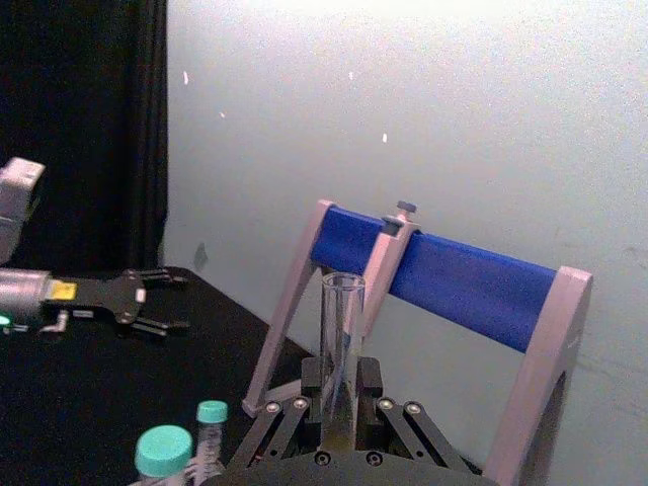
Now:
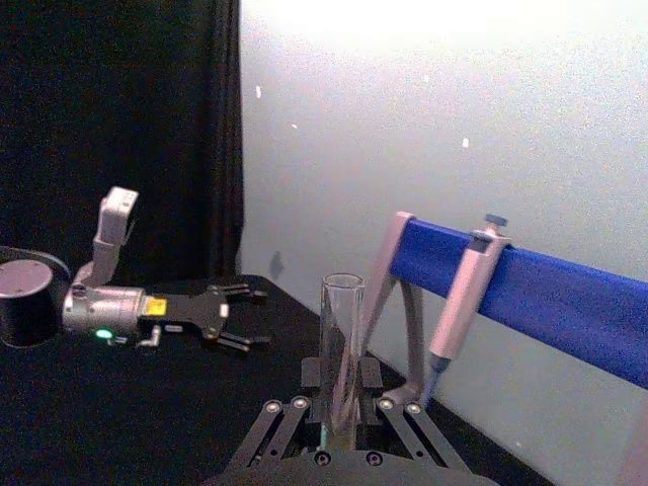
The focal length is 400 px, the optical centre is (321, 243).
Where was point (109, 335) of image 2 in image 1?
[6, 322]
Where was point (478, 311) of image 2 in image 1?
[389, 292]
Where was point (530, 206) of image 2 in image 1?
[439, 197]
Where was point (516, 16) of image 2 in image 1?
[430, 22]
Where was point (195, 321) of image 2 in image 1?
[108, 306]
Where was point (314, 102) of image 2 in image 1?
[242, 92]
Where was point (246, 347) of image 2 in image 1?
[163, 332]
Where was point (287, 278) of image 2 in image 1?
[210, 269]
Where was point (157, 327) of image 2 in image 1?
[64, 312]
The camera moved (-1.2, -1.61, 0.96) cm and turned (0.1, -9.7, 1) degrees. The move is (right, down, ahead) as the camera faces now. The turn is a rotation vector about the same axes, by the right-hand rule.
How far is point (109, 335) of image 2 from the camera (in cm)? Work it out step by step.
Same point in image 1: (6, 322)
Lens distortion: small
Corrected for the turn = (6, 322) rotated by (-0.1, 9.7, -1) degrees = (105, 319)
Shift in y = 319 - 335 = -16 px
Pixels from centre = 319 - 243 = 76 px
Depth = (focal length * move down - pixels from centre * move ahead) / shift = (400 * (-1.61) - 76 * 0.96) / (-16) = (-644 - 72.96) / (-16) = -716.96 / (-16) = 44.8 cm
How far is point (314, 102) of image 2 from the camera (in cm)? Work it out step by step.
Same point in image 1: (242, 92)
Lens distortion: small
Corrected for the turn = (242, 92) rotated by (-0.1, 9.7, -1) degrees = (308, 96)
Shift in x = 308 - 314 = -6 px, too small to triangulate
Depth by eye ≈ 77.9 cm
